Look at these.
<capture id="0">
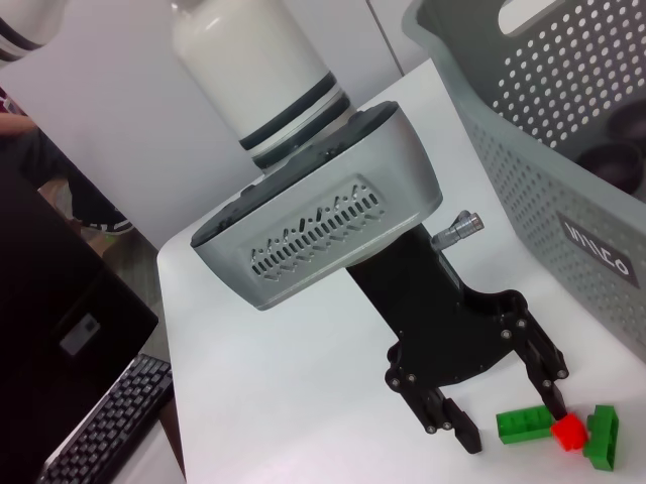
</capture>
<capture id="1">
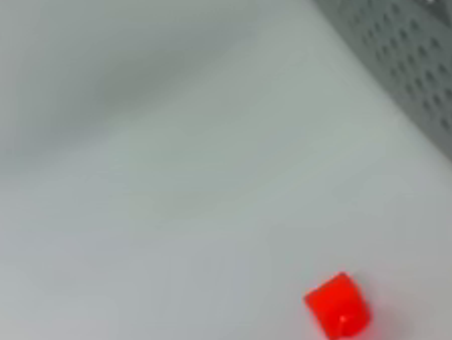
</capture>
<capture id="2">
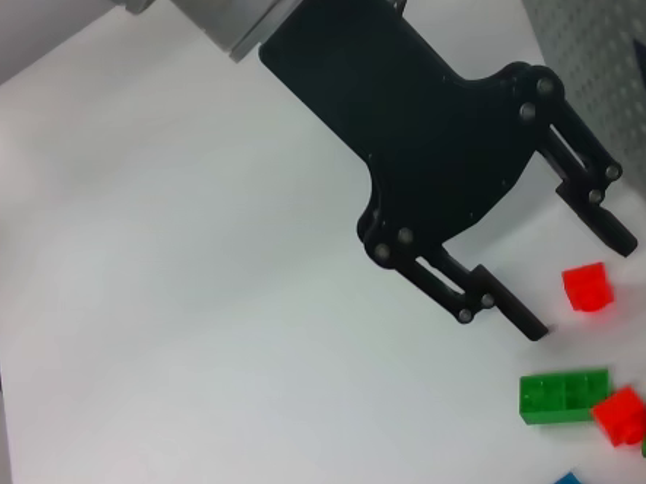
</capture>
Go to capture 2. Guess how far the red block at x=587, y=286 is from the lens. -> I'd say 33.1 cm.
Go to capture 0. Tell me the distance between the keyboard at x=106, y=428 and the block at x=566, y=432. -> About 69.1 cm.
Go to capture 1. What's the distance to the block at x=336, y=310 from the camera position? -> Approximately 36.5 cm.
